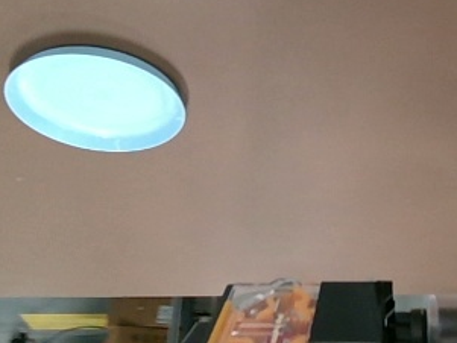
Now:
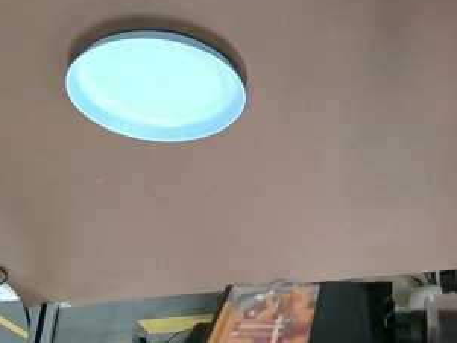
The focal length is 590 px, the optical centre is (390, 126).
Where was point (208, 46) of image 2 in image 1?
[156, 69]
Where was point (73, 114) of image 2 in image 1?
[6, 115]
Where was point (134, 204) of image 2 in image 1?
[51, 204]
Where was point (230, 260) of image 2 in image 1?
[140, 267]
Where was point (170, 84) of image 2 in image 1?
[111, 98]
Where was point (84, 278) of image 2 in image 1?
out of view
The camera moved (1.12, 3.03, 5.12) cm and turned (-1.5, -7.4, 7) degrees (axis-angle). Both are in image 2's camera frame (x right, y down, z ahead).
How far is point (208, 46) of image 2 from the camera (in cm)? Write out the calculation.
Match in image 1: (156, 69)
Lens distortion: small
With the camera's turn undone = (156, 69) rotated by (1.5, 7.4, -7) degrees = (234, 79)
Parallax in y = 79 - 46 = 33 px
Pixels from centre = 79 - 126 = -47 px
Depth = (focal length * move down - pixels from centre * move ahead) / parallax = (590 * 3.03 - (-47) * 5.12) / 33 = (1787.7 - (-240.64)) / 33 = 2028.34 / 33 = 61.5 cm
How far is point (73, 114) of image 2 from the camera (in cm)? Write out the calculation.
Match in image 1: (6, 115)
Lens distortion: too large to triangulate
Estimated depth ≈ 68.3 cm
